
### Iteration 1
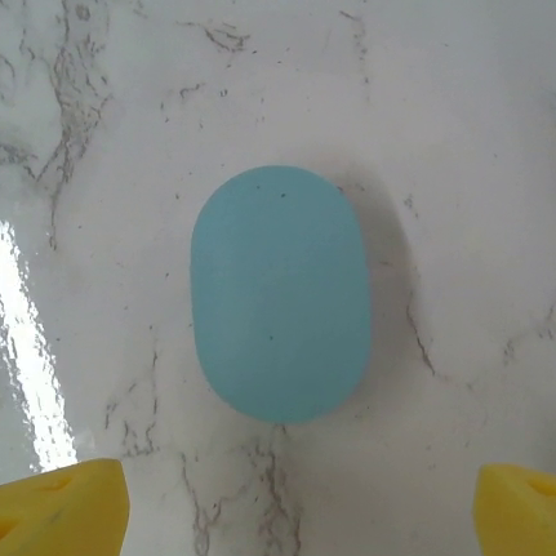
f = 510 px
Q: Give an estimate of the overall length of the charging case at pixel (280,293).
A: 58 mm
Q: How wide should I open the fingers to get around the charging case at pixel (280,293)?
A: 40 mm

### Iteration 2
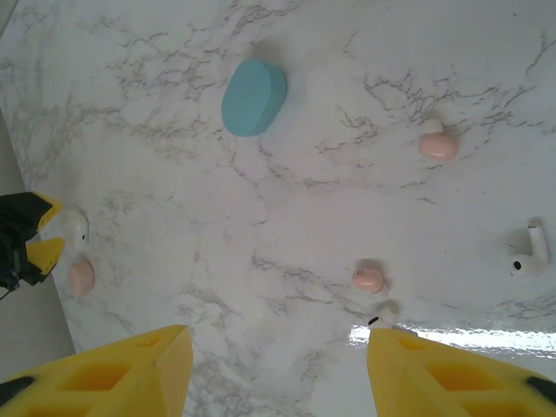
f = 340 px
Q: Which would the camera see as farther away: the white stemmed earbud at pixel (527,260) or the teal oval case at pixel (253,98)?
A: the teal oval case
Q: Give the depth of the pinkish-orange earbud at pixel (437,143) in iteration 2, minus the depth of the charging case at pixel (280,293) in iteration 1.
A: 84 mm
